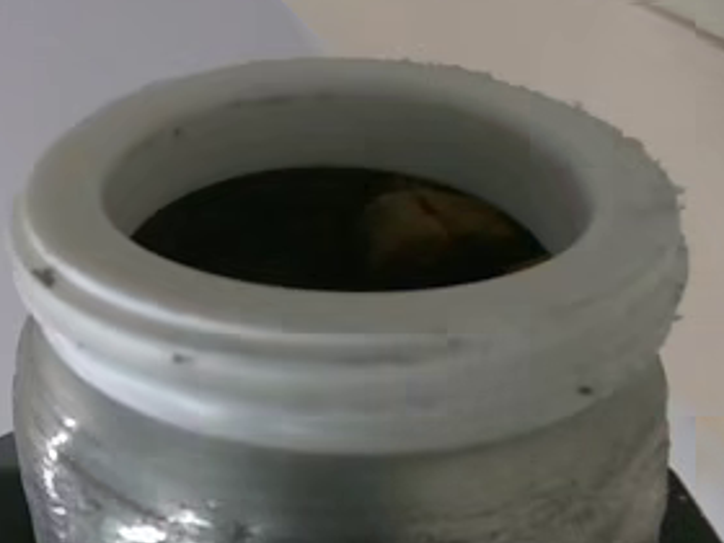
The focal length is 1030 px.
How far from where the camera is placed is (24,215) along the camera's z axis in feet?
0.20

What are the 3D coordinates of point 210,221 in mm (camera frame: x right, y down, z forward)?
(-11, -3, 71)

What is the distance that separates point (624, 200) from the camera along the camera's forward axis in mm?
65

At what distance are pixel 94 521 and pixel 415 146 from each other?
3.2 centimetres

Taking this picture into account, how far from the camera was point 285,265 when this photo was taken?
73mm

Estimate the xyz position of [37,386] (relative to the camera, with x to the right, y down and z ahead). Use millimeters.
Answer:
(-20, 7, 61)

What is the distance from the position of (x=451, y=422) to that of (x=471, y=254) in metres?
0.02

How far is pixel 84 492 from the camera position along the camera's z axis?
0.193ft

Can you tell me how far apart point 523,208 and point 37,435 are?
0.113 feet

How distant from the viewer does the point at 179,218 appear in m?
0.07

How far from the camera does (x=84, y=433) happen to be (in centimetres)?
5.8

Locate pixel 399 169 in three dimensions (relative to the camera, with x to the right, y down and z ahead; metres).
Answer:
(0.002, -0.007, 0.071)

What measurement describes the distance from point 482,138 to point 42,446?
0.113ft

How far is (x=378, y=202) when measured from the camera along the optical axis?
71 millimetres

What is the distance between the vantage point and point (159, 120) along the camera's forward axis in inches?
2.61

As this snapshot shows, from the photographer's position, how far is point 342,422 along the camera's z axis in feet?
0.17
